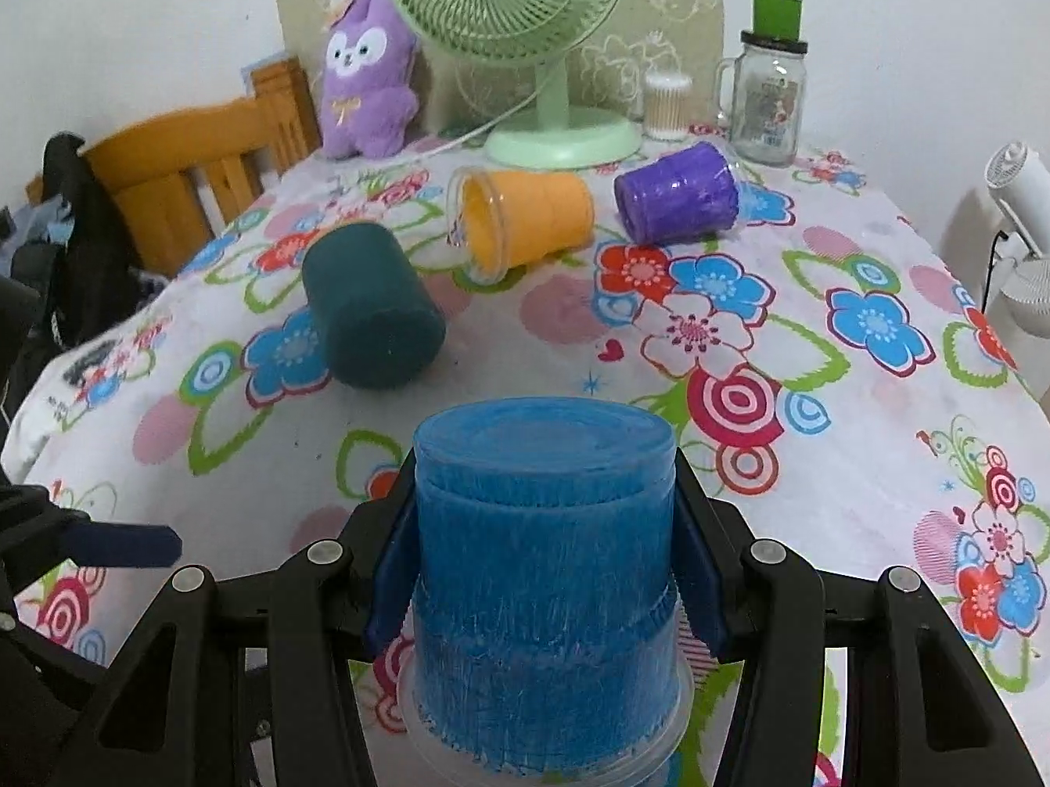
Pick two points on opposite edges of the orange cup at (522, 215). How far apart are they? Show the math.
Real size ~ 6.3 cm
Edges: (522, 170), (522, 266)
Apparent size = 266 - 170 = 96 px
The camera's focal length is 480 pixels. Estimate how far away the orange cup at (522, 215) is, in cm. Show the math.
Depth = focal length * real size / apparent size = 480 * 6.3 / 96 = 31.5 cm
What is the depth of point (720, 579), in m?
0.070
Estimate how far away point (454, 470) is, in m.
0.080
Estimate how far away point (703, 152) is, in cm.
30.8
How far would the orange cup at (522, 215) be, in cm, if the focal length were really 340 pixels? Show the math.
Depth = focal length * real size / apparent size = 340 * 6.3 / 96 = 22.3 cm
